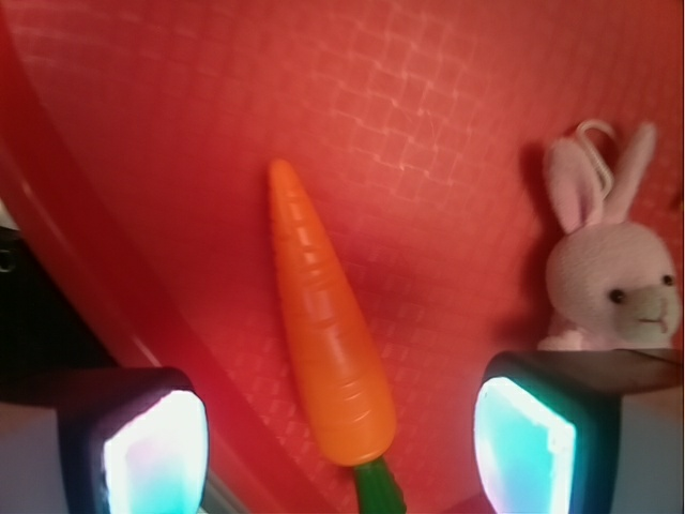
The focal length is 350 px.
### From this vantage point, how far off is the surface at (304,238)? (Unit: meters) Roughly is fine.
Close to 0.10 meters.

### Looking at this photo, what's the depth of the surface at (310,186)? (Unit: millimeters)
It's about 111 millimeters away.

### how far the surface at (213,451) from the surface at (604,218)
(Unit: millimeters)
Looks like 149 millimeters.

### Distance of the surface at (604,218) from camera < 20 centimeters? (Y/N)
Y

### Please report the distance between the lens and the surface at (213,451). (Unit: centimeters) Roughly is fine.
About 12 centimeters.

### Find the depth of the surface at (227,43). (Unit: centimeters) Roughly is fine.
Estimated at 10 centimeters.

